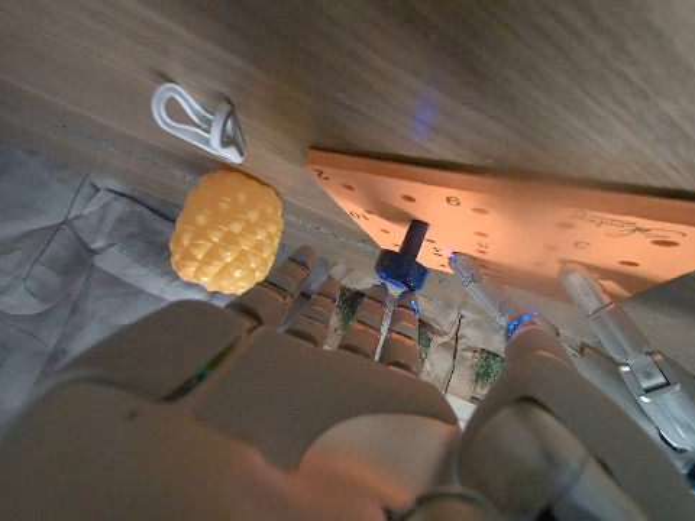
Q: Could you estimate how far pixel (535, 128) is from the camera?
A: 11.1 cm
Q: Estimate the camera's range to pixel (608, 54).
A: 7.8 cm
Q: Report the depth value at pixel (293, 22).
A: 10.7 cm
